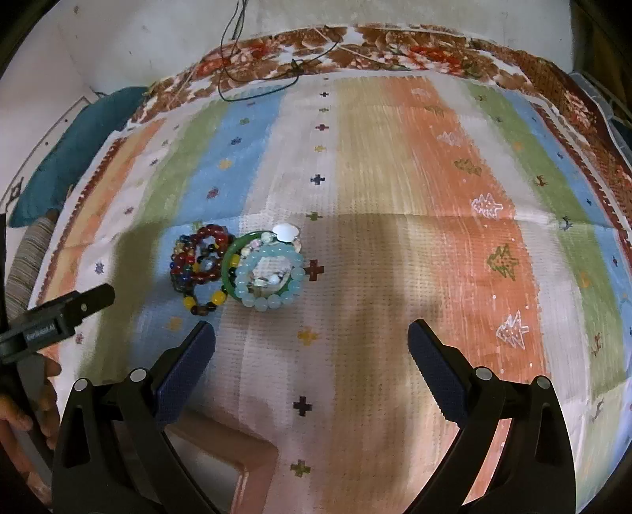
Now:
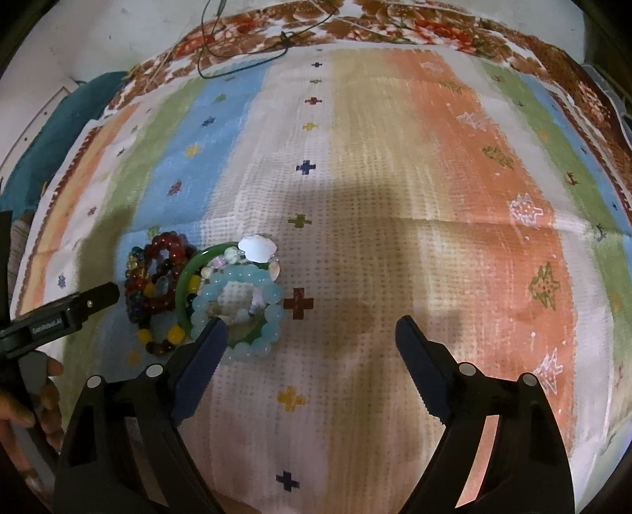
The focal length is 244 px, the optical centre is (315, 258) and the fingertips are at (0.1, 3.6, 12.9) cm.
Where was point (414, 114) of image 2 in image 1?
[402, 136]
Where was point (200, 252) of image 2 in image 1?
[239, 238]
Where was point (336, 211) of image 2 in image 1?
[340, 209]
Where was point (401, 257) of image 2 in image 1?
[384, 238]
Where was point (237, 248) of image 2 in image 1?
[271, 232]
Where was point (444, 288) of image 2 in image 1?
[415, 258]
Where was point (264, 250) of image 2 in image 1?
[291, 232]
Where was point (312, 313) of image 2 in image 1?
[323, 276]
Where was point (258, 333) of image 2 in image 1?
[286, 288]
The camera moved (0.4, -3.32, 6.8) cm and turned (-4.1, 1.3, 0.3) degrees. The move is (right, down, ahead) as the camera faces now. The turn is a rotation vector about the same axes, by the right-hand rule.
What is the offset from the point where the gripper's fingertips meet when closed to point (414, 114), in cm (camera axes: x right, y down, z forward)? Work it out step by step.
Same point in image 1: (402, 136)
Lens distortion: too large to triangulate
Depth by eye ≈ 21.3 cm
Right of the camera ≈ 10.7 cm
Down from the camera ≈ -15.6 cm
Offset = (right, down, depth) − fingertips = (10.7, -15.6, 21.3) − (0.1, 3.6, 12.9) = (10.6, -19.2, 8.4) cm
Would closing now pinch that exact spot? no
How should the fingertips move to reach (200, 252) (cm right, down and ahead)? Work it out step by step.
Same point in image 1: (239, 238)
Lens distortion: too large to triangulate
Depth by eye ≈ 16.3 cm
Right of the camera ≈ -8.3 cm
Down from the camera ≈ -0.5 cm
Offset = (right, down, depth) − fingertips = (-8.3, -0.5, 16.3) − (0.1, 3.6, 12.9) = (-8.4, -4.1, 3.4) cm
Would closing now pinch that exact spot? no
